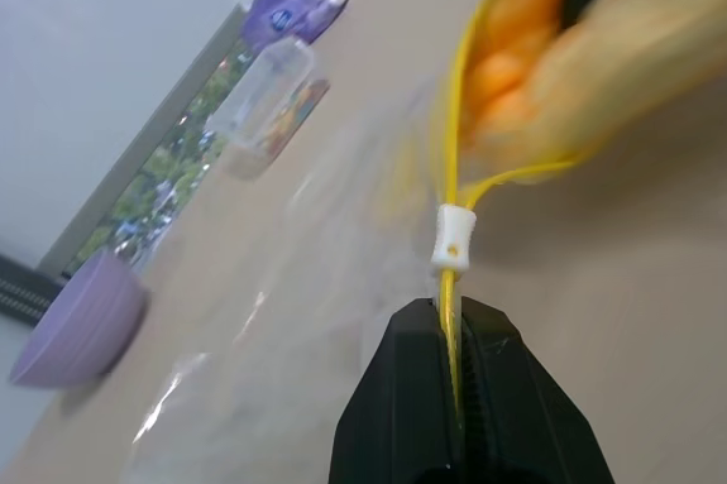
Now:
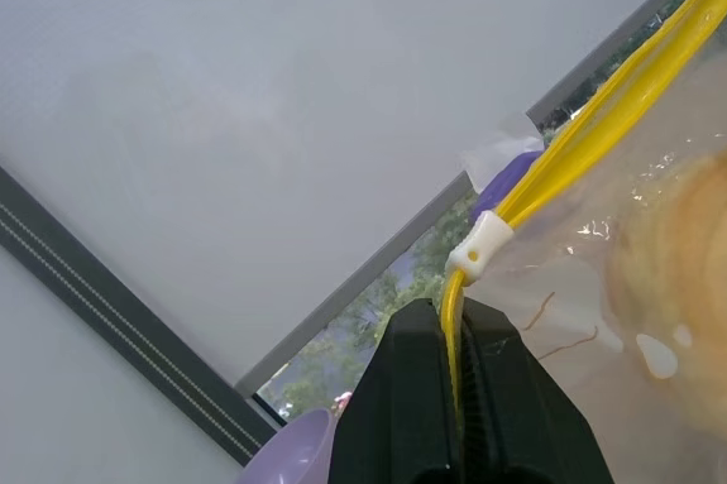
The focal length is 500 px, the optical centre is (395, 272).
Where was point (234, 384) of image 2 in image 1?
[37, 265]
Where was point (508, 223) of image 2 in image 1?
moved
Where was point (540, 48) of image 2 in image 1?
out of view
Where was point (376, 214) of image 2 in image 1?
[149, 59]
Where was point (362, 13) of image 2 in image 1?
out of view
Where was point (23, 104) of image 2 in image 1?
out of view
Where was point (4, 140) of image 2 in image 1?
out of view
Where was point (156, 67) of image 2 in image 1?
out of view
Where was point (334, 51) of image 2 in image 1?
out of view
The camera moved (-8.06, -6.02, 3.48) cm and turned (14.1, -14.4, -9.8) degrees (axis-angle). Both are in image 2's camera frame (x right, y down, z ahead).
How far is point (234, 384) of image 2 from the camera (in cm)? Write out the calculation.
In image 1: (37, 265)
Lens distortion: too large to triangulate
Estimated depth ≈ 67.8 cm
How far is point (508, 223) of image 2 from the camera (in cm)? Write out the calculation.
In image 1: it moved, so can't triangulate
Estimated depth ≈ 8.5 cm
